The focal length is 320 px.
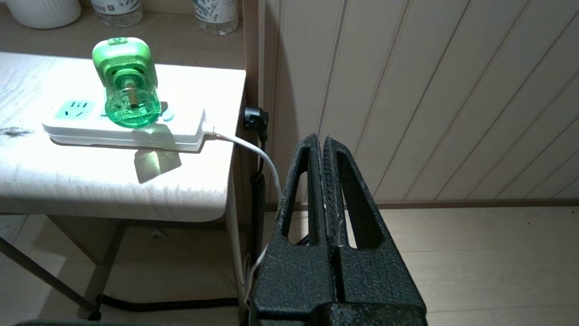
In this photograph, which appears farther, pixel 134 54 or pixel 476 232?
pixel 476 232

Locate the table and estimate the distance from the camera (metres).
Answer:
(74, 183), 0.306 metres

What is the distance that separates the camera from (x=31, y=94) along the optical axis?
1.301ft

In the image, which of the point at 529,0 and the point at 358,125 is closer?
the point at 529,0

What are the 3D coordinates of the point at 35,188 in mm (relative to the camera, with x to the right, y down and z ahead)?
(-242, 24, 308)

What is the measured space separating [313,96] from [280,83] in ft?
0.209

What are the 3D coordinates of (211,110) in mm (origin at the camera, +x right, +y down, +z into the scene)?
(-94, -64, 389)

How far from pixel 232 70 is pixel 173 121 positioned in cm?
15.8

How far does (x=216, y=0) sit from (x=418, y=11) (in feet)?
0.970

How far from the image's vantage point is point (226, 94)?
1.353 feet

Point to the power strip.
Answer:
(124, 126)

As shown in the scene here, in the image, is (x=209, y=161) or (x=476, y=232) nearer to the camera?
(x=209, y=161)

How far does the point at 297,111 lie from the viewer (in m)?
0.591

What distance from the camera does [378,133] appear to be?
651mm

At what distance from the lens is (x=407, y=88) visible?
0.566 meters

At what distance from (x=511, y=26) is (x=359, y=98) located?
0.249 meters

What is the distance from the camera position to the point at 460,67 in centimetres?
53.5

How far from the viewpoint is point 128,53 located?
27.7 cm

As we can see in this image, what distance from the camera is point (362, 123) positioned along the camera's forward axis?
62.2cm
